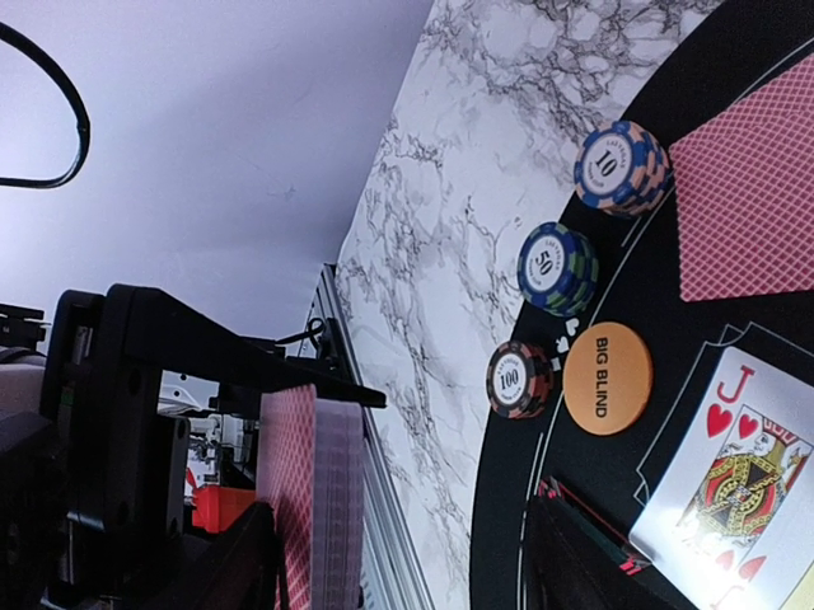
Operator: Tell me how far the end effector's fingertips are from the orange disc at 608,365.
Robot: Estimated at 121 millimeters.
